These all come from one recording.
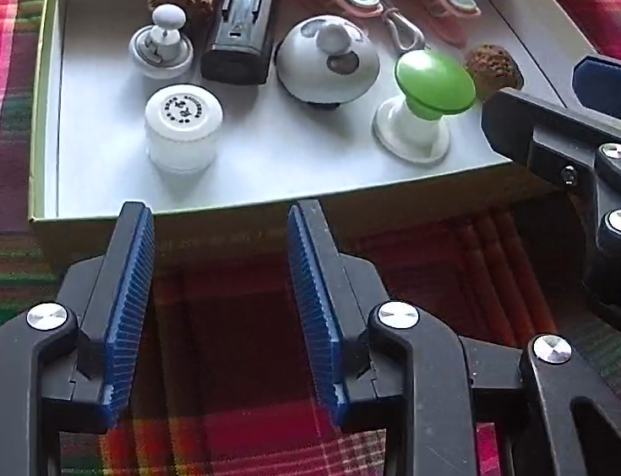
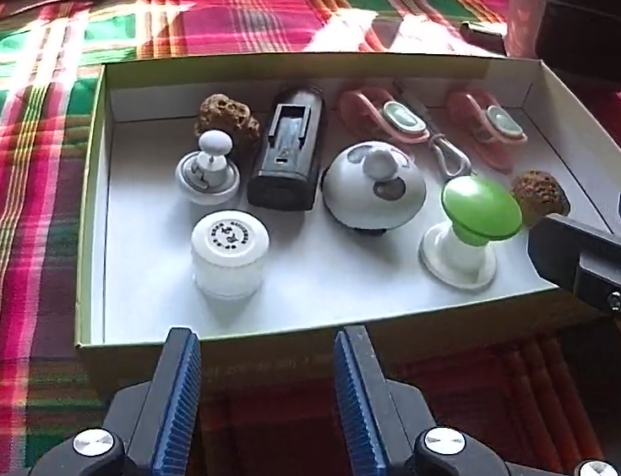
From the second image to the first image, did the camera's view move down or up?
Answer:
down
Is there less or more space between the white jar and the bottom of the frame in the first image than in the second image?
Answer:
more
